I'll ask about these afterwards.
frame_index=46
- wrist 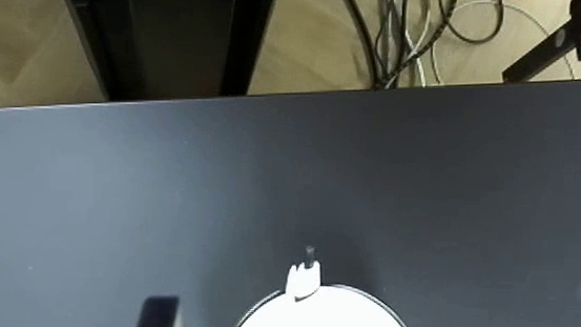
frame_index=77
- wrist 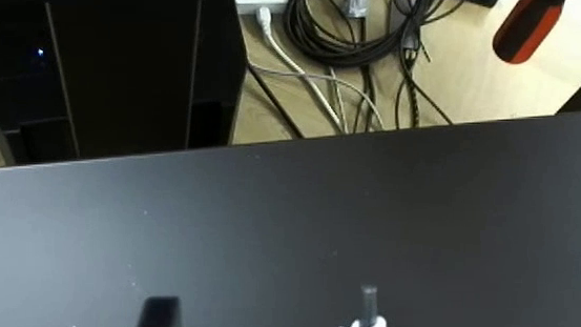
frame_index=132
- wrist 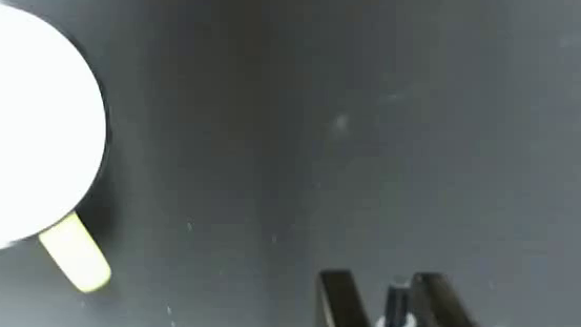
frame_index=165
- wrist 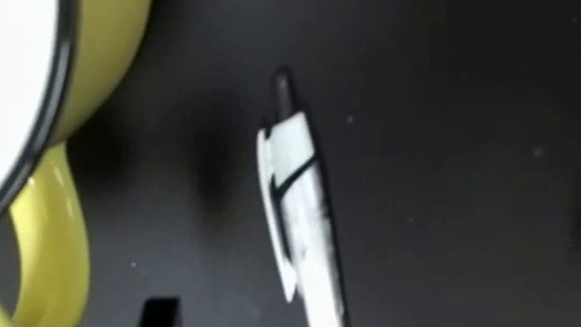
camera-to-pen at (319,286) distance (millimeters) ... 195
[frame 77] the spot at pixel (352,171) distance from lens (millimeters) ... 324
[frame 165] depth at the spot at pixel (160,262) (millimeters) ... 200
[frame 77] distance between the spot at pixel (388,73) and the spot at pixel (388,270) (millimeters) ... 1035
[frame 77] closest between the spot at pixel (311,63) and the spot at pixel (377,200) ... spot at pixel (377,200)
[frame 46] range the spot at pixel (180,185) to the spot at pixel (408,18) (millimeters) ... 955
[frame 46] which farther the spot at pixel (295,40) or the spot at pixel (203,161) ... spot at pixel (295,40)
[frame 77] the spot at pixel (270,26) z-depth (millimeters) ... 1309
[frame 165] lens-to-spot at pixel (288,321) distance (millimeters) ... 205
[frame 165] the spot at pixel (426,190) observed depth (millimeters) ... 195
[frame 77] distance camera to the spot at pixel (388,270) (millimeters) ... 308
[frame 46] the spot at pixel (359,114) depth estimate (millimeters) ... 450
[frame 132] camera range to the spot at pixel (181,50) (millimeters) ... 404
